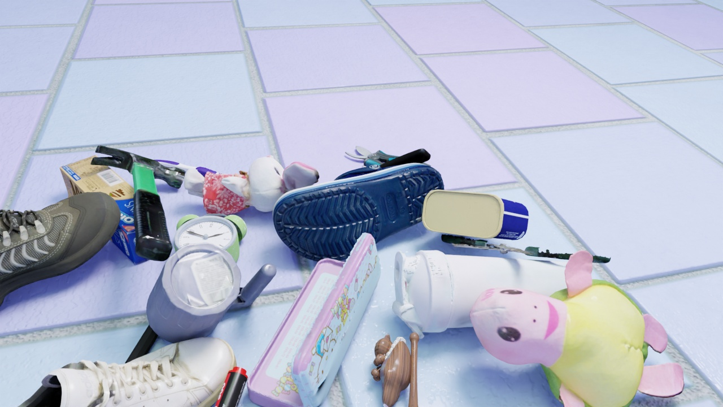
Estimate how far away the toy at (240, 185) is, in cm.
75.7
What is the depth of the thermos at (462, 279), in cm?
61.2
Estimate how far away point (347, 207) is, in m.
0.680
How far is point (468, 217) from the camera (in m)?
0.675
